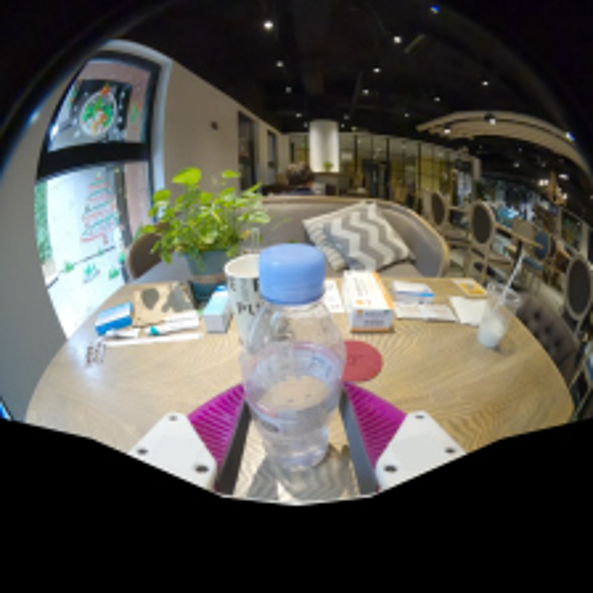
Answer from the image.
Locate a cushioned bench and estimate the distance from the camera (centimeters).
287,223, 141.3 centimeters

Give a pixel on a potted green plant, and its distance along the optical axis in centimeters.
202,223, 41.9 centimeters

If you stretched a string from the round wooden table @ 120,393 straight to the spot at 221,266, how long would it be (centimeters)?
Close to 32.9 centimeters.

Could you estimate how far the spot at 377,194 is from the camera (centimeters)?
529.9 centimeters from the camera.

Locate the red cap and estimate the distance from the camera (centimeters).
The camera can't see the red cap from here.

